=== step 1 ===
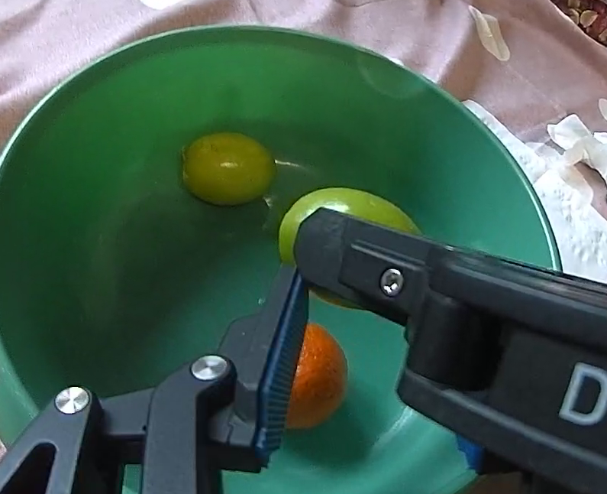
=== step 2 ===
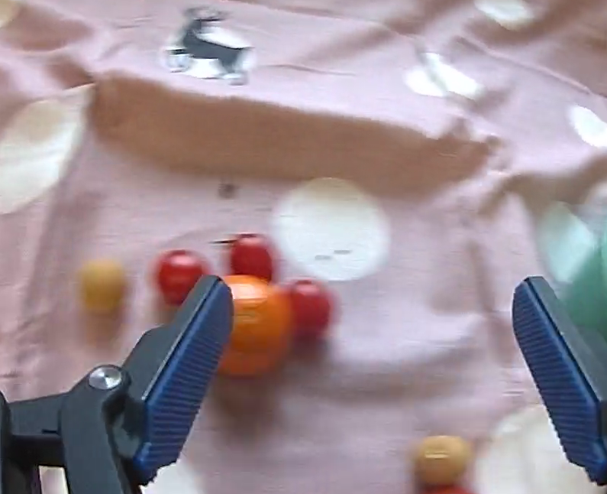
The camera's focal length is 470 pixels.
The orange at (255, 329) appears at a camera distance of 19.7 cm.
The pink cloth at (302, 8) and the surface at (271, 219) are 22.8 cm apart.
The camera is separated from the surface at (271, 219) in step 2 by 27.3 cm.
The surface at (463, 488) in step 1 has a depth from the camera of 10.7 cm.
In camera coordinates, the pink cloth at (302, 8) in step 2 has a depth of 38.5 cm.
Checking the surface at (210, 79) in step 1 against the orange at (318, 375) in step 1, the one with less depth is the orange at (318, 375) in step 1.
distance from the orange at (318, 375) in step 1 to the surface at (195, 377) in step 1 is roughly 8.2 cm
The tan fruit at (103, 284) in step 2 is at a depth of 20.6 cm.
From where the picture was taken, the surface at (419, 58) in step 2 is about 38.5 cm away.
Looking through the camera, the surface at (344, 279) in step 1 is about 10.0 cm away.
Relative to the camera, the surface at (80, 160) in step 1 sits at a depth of 17.7 cm.
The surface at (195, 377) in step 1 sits 8.3 cm from the camera.
